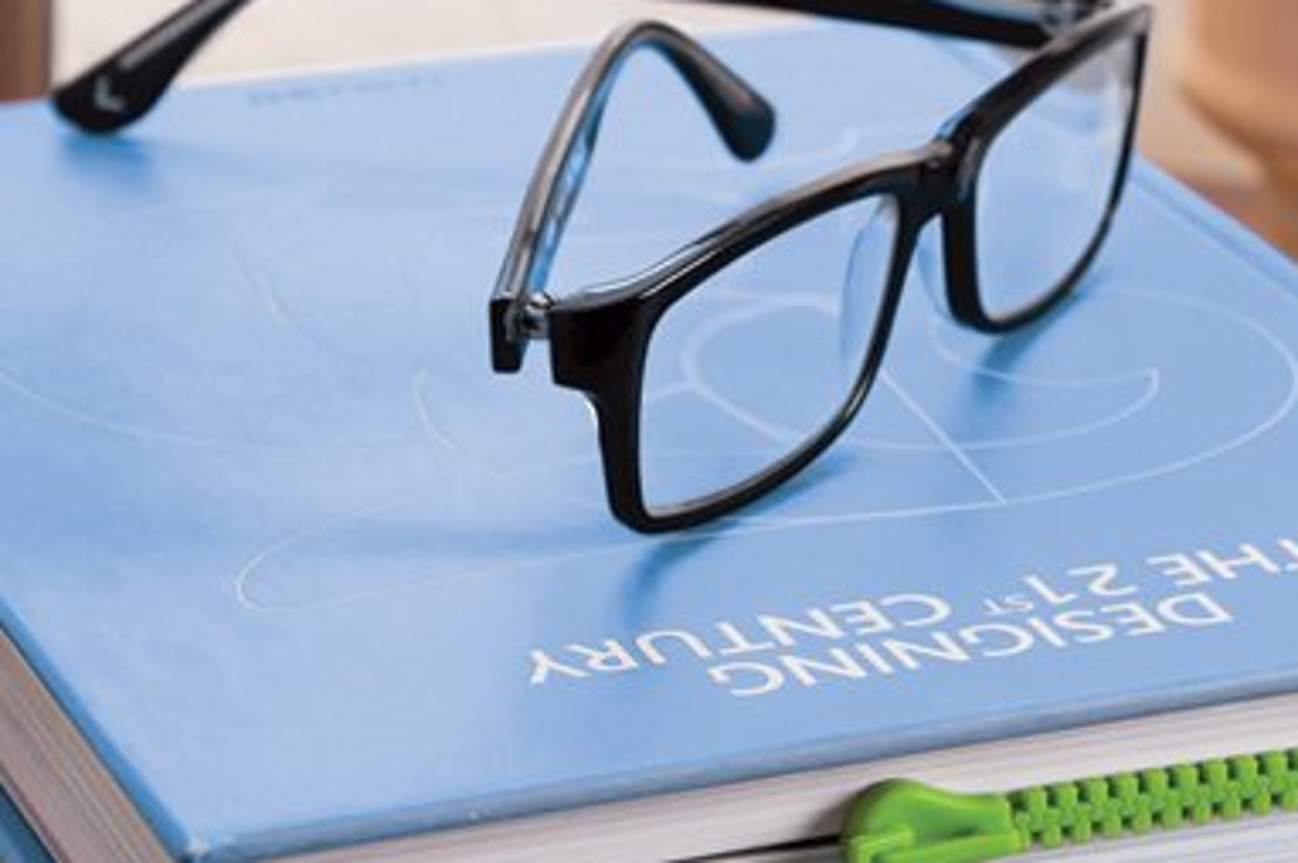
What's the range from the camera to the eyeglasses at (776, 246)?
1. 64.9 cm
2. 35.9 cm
1
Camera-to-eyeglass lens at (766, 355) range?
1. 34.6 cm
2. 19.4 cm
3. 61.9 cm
3
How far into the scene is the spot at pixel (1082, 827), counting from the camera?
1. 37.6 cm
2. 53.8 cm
2
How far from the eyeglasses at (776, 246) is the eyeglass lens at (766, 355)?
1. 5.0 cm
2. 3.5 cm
2
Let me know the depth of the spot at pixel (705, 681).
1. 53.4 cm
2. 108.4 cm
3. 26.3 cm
1
